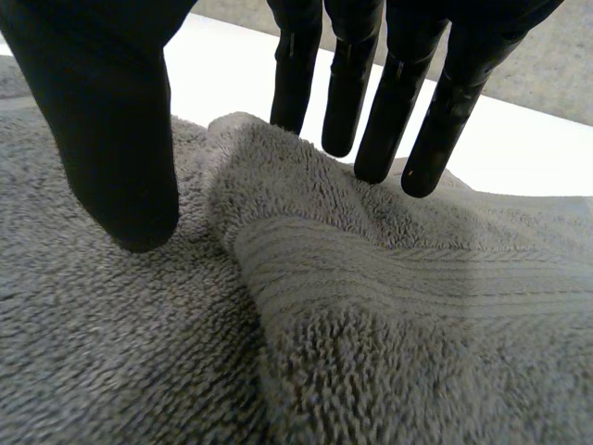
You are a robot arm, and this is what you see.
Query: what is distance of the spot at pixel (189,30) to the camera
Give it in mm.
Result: 526
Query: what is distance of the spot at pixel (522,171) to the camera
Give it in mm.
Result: 274
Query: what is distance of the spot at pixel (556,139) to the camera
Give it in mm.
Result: 378
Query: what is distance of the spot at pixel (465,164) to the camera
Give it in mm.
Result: 268
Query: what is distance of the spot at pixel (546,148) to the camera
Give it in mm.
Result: 342
